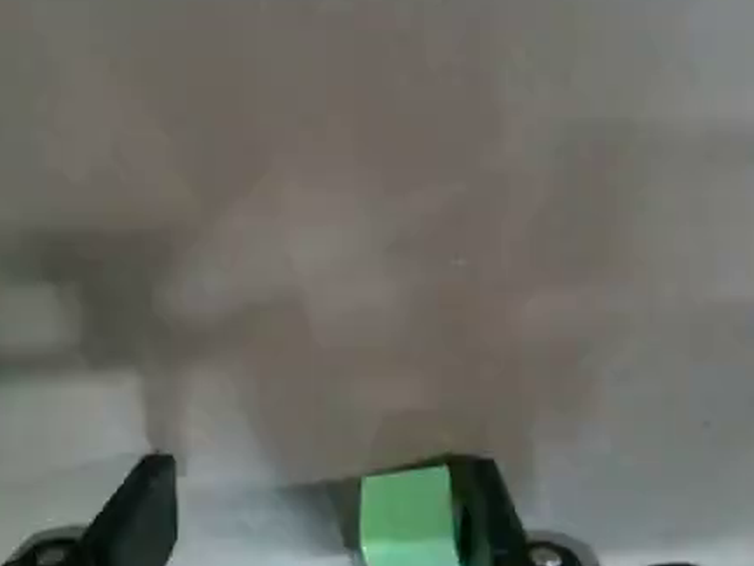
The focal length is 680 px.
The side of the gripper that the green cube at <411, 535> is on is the right.
